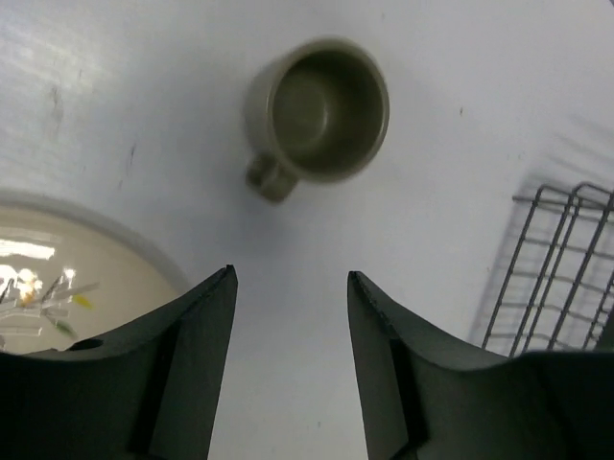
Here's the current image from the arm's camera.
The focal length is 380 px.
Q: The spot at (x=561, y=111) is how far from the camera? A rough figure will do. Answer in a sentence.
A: The spot at (x=561, y=111) sits about 32 centimetres away.
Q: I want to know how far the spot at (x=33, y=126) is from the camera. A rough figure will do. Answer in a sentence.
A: Its depth is about 17 centimetres.
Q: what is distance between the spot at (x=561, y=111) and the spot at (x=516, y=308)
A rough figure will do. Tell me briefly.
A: Around 19 centimetres, point to point.
